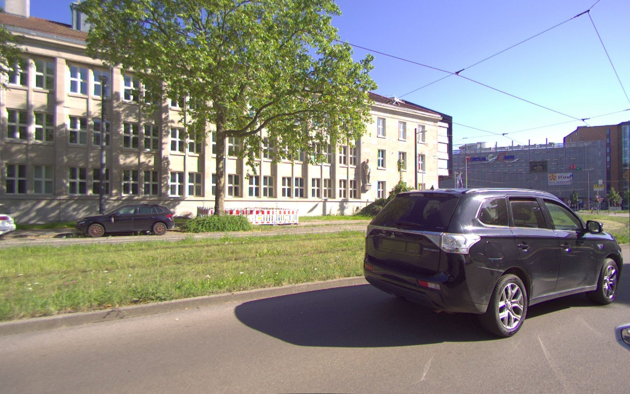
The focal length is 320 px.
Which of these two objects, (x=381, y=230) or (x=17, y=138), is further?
(x=17, y=138)

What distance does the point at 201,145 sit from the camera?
2749 centimetres

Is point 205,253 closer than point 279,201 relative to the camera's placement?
Yes

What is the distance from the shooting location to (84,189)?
28.1m

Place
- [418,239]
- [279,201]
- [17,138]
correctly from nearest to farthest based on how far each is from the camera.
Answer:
[418,239] → [17,138] → [279,201]

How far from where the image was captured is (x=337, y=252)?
804 centimetres

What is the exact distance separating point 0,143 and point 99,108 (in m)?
6.15

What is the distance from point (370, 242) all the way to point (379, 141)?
3487 centimetres

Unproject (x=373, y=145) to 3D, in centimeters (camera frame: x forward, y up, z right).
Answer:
(3656, 581, 631)

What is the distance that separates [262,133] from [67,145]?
581 inches

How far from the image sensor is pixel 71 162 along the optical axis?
75.7 ft

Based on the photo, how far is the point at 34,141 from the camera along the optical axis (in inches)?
867

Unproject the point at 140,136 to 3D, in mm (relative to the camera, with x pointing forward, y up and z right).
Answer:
(25226, 4717, -13782)

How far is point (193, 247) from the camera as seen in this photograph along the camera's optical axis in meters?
8.49

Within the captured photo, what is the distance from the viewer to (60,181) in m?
22.5

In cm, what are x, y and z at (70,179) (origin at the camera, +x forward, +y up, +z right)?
(2318, 139, -1770)

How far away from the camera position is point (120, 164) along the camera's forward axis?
24488 millimetres

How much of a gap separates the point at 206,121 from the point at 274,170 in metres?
7.26

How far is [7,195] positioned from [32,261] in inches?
812

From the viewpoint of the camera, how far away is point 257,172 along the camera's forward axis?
3012 cm

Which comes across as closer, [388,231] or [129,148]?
[388,231]

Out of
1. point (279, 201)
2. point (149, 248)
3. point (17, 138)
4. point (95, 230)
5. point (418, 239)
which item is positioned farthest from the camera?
point (279, 201)

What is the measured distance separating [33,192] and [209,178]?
38.2 ft
